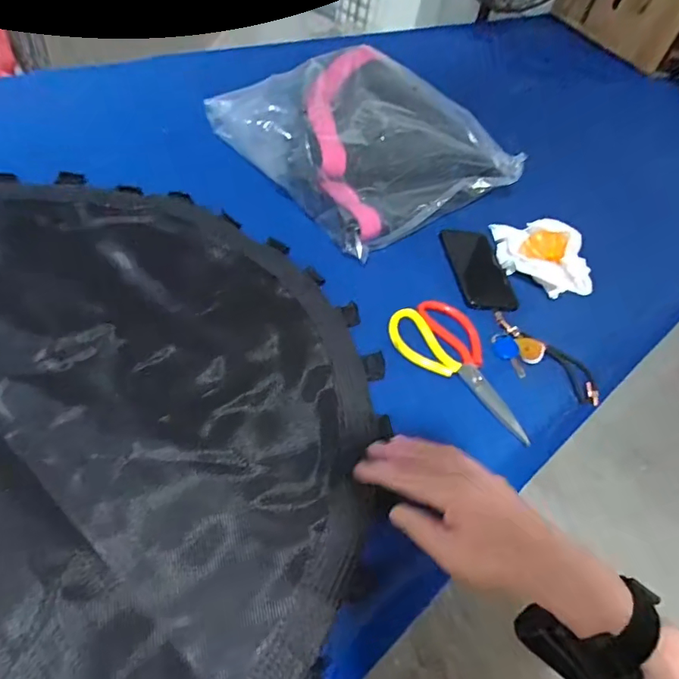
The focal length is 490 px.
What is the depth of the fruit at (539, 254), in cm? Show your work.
Opposite edges: (489, 225), (592, 292)
Real span ≈ 18.2 cm
Span in the image = √((592 - 489)² + (292 - 225)²) = 123 px
Distance from the camera = focal length · real span / span in the image = 490 · 18.2 / 123 = 72.5 cm
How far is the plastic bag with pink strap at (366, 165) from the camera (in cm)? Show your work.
Opposite edges: (206, 101), (525, 157)
Real span ≈ 53.6 cm
Span in the image = √((525 - 206)² + (157 - 101)²) = 324 px
Distance from the camera = focal length · real span / span in the image = 490 · 53.6 / 324 = 81.1 cm
